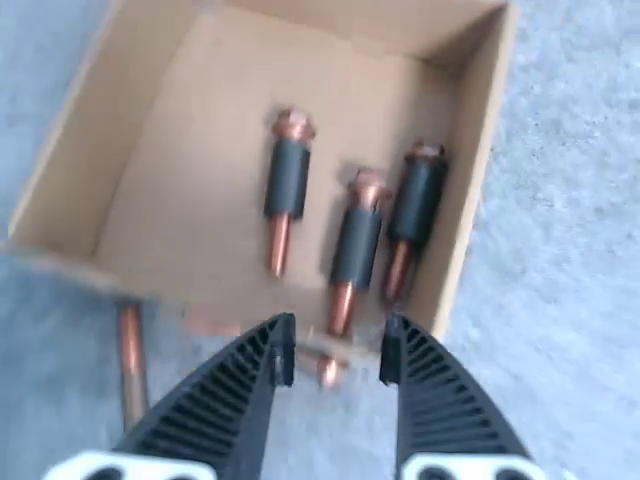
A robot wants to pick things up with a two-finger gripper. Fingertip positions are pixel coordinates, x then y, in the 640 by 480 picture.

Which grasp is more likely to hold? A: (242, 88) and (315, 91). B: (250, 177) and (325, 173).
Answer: B

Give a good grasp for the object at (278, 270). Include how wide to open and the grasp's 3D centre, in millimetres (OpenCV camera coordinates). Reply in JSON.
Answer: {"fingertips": [[243, 192], [328, 201]], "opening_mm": 40, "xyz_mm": [-21, -20, 212]}

